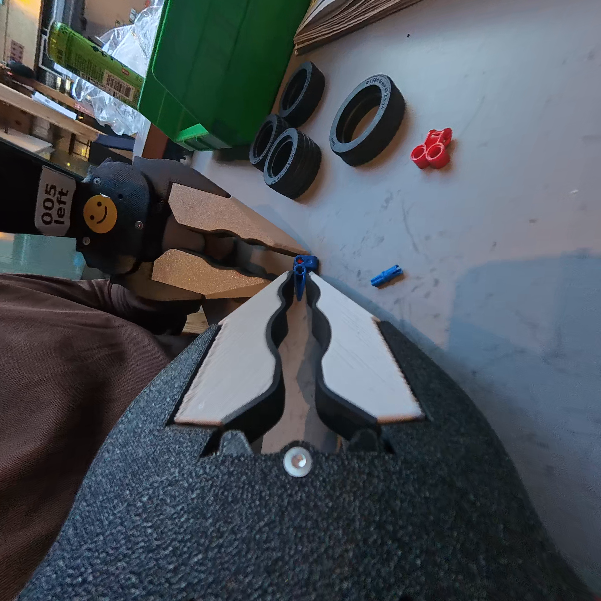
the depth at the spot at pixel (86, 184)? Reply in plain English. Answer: The distance between the lens and the spot at pixel (86, 184) is 17.1 cm.
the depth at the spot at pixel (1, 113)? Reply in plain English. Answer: The distance between the lens and the spot at pixel (1, 113) is 444.4 cm.
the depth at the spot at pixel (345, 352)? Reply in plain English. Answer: The distance between the lens and the spot at pixel (345, 352) is 8.3 cm.
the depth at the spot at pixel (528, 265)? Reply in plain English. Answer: The distance between the lens and the spot at pixel (528, 265) is 8.5 cm.
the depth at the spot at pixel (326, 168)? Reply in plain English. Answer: The distance between the lens and the spot at pixel (326, 168) is 17.6 cm.
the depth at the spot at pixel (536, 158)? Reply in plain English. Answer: The distance between the lens and the spot at pixel (536, 158) is 8.9 cm.
